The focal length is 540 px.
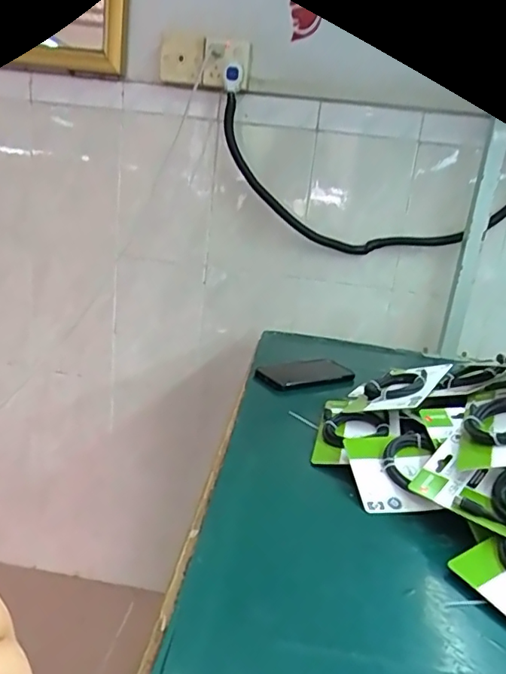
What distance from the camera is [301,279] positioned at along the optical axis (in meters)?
1.080

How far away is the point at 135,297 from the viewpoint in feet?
4.047

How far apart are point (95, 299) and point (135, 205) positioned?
0.234m

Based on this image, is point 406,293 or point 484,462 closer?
point 484,462

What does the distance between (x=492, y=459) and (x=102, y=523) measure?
1.055 m

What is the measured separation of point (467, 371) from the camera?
761 millimetres

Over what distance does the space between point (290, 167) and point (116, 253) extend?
0.439 meters

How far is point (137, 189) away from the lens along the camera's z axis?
116.6 cm

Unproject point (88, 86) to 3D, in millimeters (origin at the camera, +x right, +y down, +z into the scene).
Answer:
(-345, -525, 1139)

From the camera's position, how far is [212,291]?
1191mm

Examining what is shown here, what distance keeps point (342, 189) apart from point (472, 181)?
56.9 centimetres

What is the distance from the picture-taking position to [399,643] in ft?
1.278

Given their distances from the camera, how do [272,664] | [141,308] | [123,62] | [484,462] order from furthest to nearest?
[141,308]
[123,62]
[484,462]
[272,664]

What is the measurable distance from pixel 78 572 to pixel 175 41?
123.0cm

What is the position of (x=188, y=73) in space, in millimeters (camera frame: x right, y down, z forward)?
(-125, -513, 1054)

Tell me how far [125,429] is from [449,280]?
2.600 feet

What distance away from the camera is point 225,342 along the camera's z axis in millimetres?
1199

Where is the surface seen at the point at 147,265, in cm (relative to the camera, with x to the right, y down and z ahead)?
(-23.5, -15.9, 121.7)

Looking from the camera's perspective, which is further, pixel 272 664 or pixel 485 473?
pixel 485 473

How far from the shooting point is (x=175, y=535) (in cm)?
129.7

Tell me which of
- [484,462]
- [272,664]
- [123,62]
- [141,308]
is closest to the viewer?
[272,664]

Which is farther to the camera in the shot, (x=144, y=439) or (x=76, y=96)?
(x=144, y=439)

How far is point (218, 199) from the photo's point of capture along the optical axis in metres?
1.127
